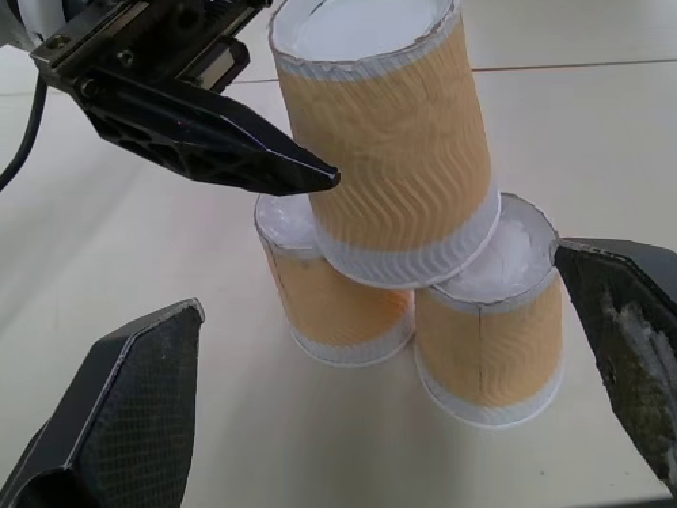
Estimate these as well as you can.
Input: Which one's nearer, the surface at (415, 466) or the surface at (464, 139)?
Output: surface at (464, 139)
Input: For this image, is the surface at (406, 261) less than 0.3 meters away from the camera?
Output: Yes.
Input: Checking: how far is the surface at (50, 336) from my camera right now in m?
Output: 0.289
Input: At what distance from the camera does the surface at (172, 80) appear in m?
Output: 0.138
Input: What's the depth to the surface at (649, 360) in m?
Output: 0.073
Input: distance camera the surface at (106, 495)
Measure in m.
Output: 0.062
